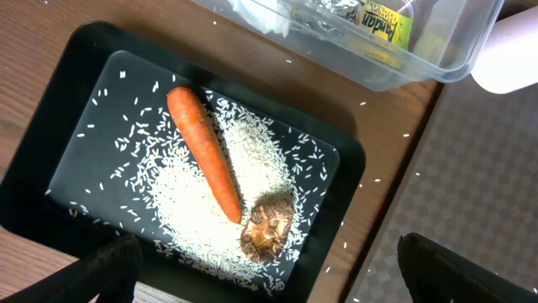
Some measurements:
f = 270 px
(1) will need to grip the carrot, how wide is it
Give it in cm.
Solution: 2.3 cm
(2) Roughly how long would you say the carrot is in cm?
Solution: 13.3 cm
